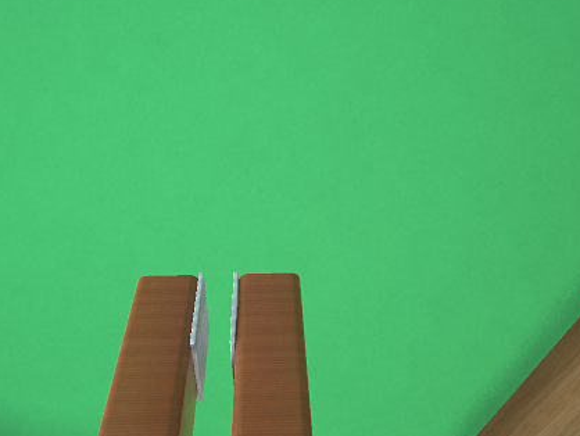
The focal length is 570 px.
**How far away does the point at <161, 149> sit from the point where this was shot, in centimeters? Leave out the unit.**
28.4

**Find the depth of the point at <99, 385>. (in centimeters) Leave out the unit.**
38.7

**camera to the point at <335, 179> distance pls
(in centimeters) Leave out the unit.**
30.5

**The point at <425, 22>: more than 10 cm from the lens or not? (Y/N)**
Y

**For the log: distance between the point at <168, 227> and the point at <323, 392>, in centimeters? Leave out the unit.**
18.3

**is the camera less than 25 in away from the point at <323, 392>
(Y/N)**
Y

